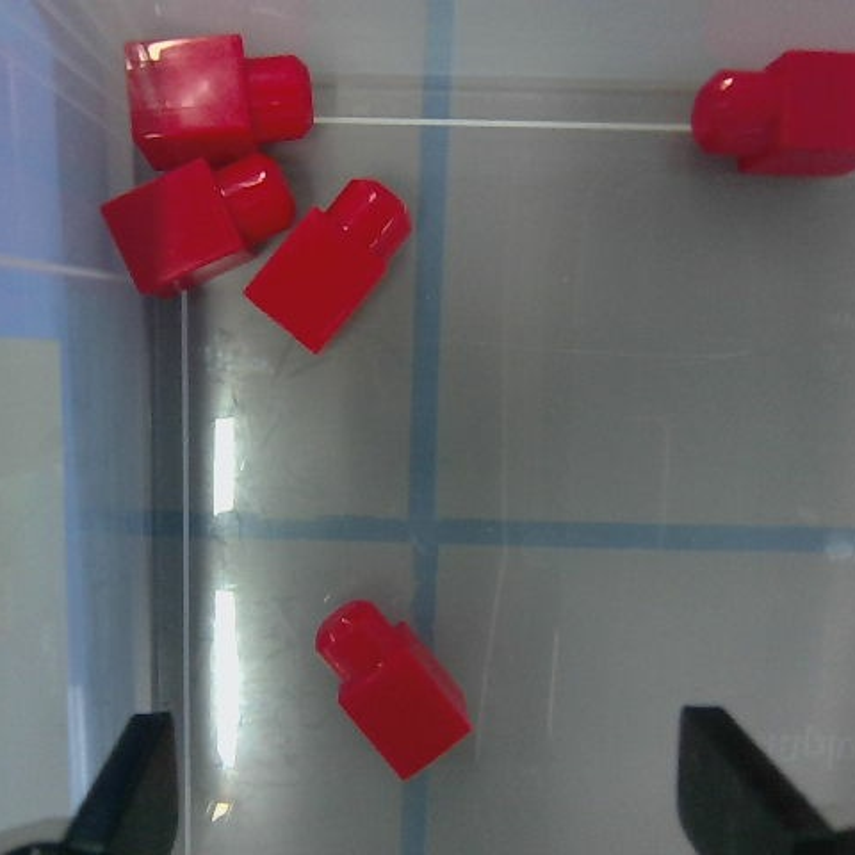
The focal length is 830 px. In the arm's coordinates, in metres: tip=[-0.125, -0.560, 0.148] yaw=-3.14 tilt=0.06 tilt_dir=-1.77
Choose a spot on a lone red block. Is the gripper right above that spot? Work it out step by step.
Lone red block: at (399, 686)
Where the gripper would land: (389, 560)
Error right in the picture ≈ 0.002 m
Error up in the picture ≈ -0.038 m
Picture right, in the arm's axes = (cos(yaw), sin(yaw)) = (cos(-3.14), sin(-3.14)) = (-1.000, -0.002)
Picture up, in the arm's axes = (-sin(yaw), cos(yaw)) = (0.002, -1.000)
Move = error right * picture right + error up * picture up = 0.002 * (-1.000, -0.002) + (-0.038) * (0.002, -1.000) = (-0.002, 0.038) m
Goal = tip + move = (-0.125, -0.560) + (-0.002, 0.038) = (-0.127, -0.522) m
Distance to move = sqrt((-0.002)^2 + 0.038^2) = 0.038 m
Lined up (within 0.02 m)? 0.038 >= 0.02, so no
